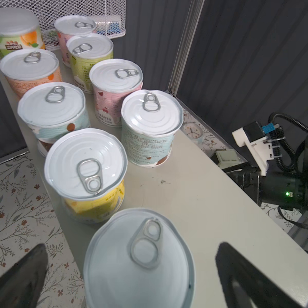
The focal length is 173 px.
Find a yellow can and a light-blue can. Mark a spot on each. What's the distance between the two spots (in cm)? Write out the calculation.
Yellow can: pixel (85, 165), depth ≈ 16.1 cm
Light-blue can: pixel (139, 266), depth ≈ 11.8 cm
Gap in the image plane ≈ 7.9 cm
Depth gap = 16.1 − 11.8 = 4.3 cm
Straight-line distance = √(gap in the image plane² + depth gap²) = √(7.9² + 4.3²) = 9.0 cm
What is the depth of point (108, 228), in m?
0.129
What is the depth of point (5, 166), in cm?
60.7
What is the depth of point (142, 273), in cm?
11.5
